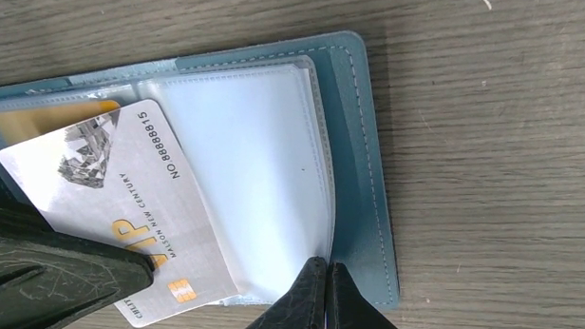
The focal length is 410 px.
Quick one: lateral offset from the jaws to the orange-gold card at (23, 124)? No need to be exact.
107 millimetres left
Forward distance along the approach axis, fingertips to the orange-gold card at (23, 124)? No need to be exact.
about 36 millimetres
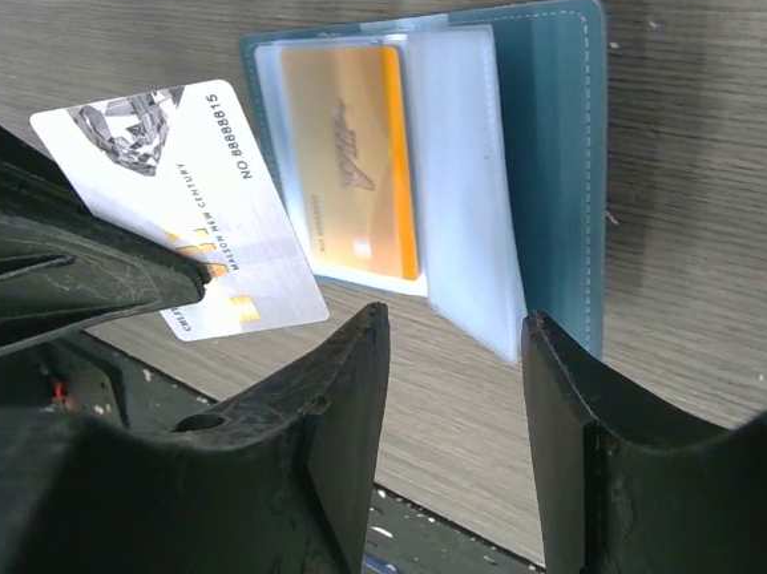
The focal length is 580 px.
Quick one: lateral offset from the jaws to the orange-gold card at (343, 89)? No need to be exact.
41 millimetres left
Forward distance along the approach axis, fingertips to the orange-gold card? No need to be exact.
about 94 millimetres
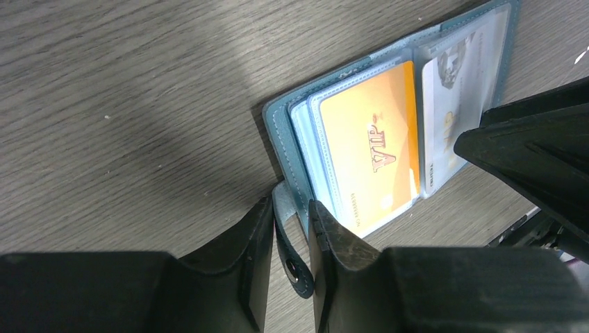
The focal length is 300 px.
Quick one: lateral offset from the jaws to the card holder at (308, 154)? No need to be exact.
9 millimetres right
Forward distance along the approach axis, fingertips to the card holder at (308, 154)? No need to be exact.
about 10 millimetres
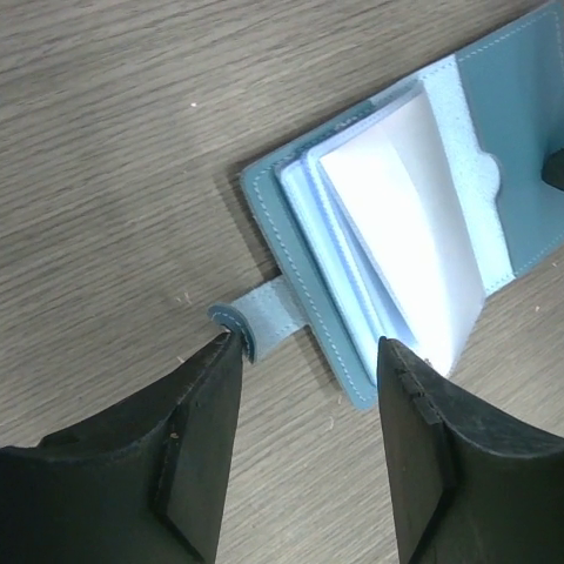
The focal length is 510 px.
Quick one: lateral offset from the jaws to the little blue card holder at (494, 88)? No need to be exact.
76 millimetres right
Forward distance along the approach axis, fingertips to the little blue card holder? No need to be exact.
about 111 millimetres
